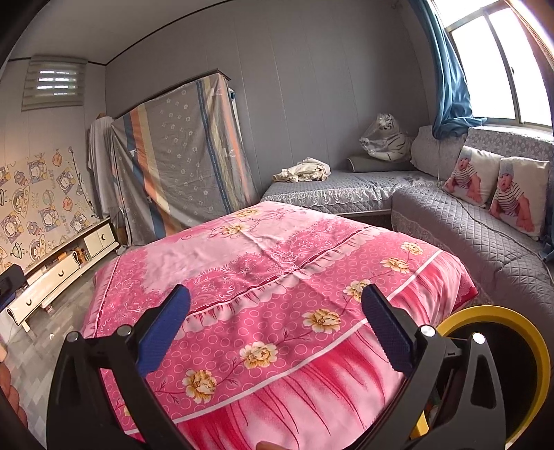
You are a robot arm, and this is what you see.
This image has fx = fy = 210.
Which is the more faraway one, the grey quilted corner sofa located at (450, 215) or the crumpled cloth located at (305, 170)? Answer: the crumpled cloth
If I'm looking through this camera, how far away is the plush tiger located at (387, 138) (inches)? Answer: around 72in
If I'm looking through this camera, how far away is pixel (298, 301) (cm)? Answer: around 30cm
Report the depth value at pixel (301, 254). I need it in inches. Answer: around 17in
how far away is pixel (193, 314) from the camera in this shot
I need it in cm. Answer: around 31cm
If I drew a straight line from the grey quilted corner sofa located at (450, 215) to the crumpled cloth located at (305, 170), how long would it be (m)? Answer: around 1.29m
